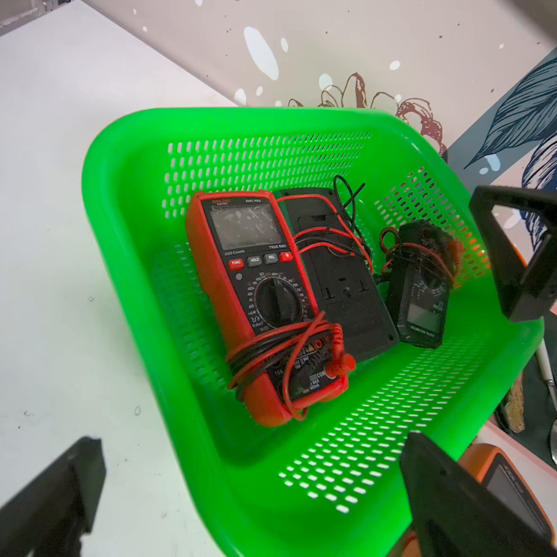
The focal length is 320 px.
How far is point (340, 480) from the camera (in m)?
0.18
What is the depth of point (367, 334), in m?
0.28
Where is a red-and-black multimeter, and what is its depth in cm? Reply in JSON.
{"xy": [251, 272], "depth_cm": 23.6}
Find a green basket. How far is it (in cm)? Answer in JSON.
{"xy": [298, 487], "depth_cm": 18.5}
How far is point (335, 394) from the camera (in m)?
0.22
